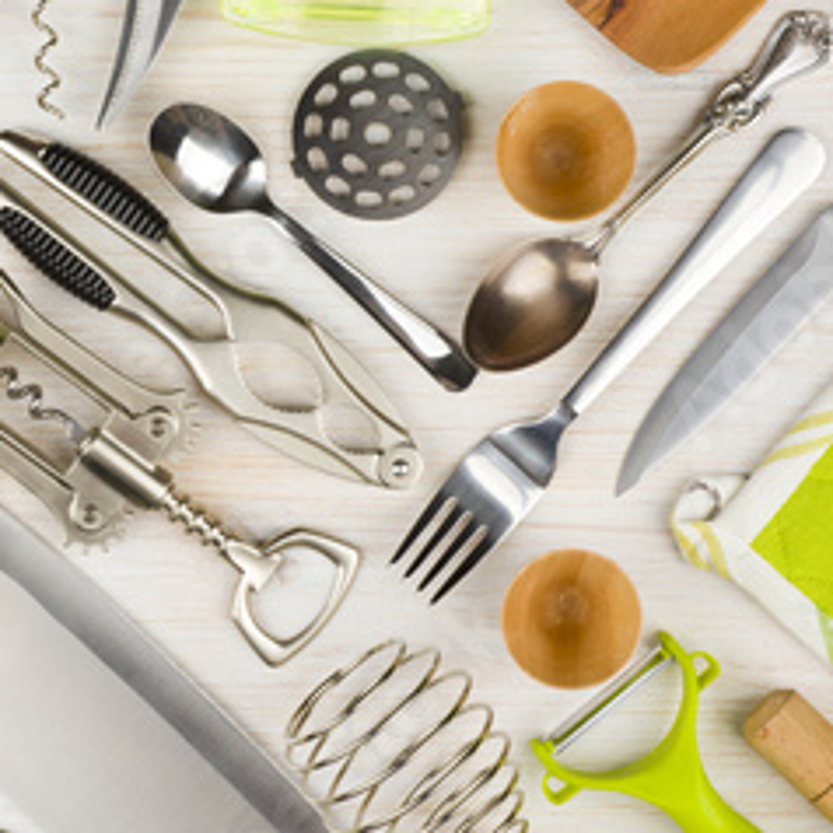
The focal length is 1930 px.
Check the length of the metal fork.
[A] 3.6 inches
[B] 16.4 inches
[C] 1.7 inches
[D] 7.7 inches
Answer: D
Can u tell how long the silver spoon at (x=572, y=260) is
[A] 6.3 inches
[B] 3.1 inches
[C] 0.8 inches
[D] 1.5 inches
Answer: A
